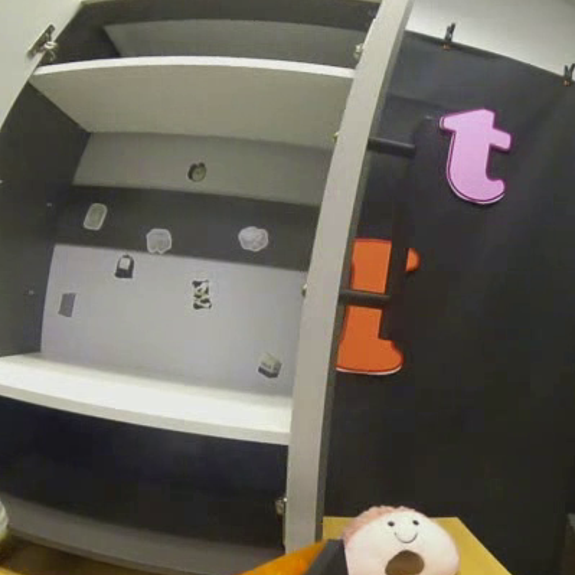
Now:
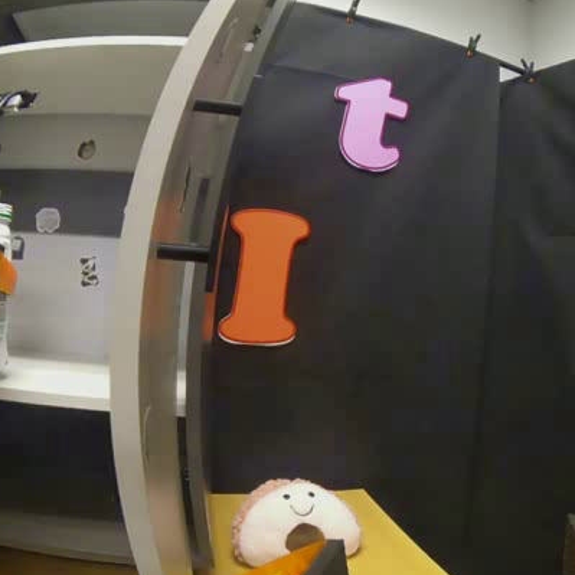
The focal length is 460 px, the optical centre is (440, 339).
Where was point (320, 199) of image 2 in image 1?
[430, 231]
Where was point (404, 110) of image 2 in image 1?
[507, 141]
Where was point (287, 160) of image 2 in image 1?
[398, 191]
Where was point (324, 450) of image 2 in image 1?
[429, 479]
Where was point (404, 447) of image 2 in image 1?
[503, 477]
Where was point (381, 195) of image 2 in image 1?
[488, 228]
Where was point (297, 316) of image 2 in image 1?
[405, 346]
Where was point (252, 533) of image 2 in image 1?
[355, 558]
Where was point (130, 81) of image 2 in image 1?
[239, 104]
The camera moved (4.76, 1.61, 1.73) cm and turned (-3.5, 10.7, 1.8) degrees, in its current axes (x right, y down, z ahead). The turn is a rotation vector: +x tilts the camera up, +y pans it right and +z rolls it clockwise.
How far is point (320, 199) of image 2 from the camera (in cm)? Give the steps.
Match in image 1: (430, 231)
Lens distortion: too large to triangulate
Depth: about 93.2 cm
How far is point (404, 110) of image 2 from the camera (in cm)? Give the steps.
Match in image 1: (507, 141)
Lens distortion: too large to triangulate
Depth: about 101.3 cm
